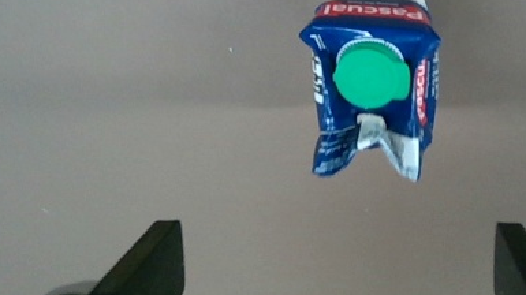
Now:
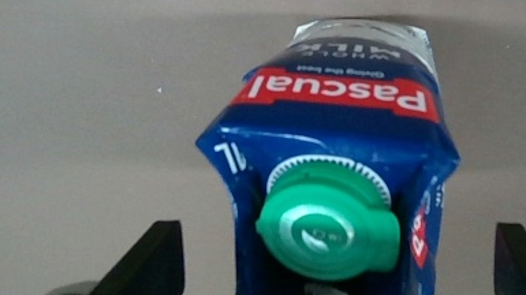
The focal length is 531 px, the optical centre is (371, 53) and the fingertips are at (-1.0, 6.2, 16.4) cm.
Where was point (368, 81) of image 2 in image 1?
[389, 7]
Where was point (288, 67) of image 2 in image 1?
[343, 1]
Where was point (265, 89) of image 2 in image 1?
[332, 10]
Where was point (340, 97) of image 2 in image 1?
[374, 13]
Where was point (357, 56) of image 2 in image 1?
out of view
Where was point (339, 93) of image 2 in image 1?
[373, 12]
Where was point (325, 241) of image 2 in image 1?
[370, 81]
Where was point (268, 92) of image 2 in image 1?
[334, 11]
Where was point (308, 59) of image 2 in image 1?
out of view
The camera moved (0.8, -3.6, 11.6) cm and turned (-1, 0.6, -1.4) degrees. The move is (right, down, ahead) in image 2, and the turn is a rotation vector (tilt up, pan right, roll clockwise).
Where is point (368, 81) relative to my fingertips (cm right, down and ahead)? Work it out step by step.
In image 1: (389, 7)
Lens distortion: small
Corrected for the turn = (389, 7) rotated by (1, -0.6, 1.4) degrees = (385, -2)
Parallax in y = -2 - 81 = -83 px
Pixels from centre = -2 - 53 = -55 px
Depth = (focal length * move down - pixels from centre * move ahead) / parallax = (531 * (-3.6) - (-55) * 11.6) / (-83) = (-1911.6 - (-638)) / (-83) = -1273.6 / (-83) = 15.3 cm
Right of the camera = (x - centre x) * depth / focal length = (368 - 371) * 15.3 / 531 = -0.1 cm
Down from the camera = (y - centre y) * depth / focal length = (81 - 53) * 15.3 / 531 = 0.8 cm
From the fingertips = (right, down, depth) - fingertips = (-0.1, 0.8, 15.3) - (-1.0, 6.2, 16.4) = (0.9, -5.4, -1.1) cm
Between the fingers? no
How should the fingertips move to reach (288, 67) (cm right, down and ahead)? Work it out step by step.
In image 1: (343, 1)
Lens distortion: small
Corrected for the turn = (343, 1) rotated by (1, -0.6, 1.4) degrees = (339, -9)
Parallax in y = -9 - 67 = -76 px
Pixels from centre = -9 - 53 = -62 px
Depth = (focal length * move down - pixels from centre * move ahead) / parallax = (531 * (-3.6) - (-62) * 11.6) / (-76) = (-1911.6 - (-719.2)) / (-76) = -1192.4 / (-76) = 15.7 cm
Right of the camera = (x - centre x) * depth / focal length = (288 - 371) * 15.7 / 531 = -2.5 cm
Down from the camera = (y - centre y) * depth / focal length = (67 - 53) * 15.7 / 531 = 0.4 cm
From the fingertips = (right, down, depth) - fingertips = (-2.5, 0.4, 15.7) - (-1.0, 6.2, 16.4) = (-1.5, -5.8, -0.7) cm
Between the fingers? no
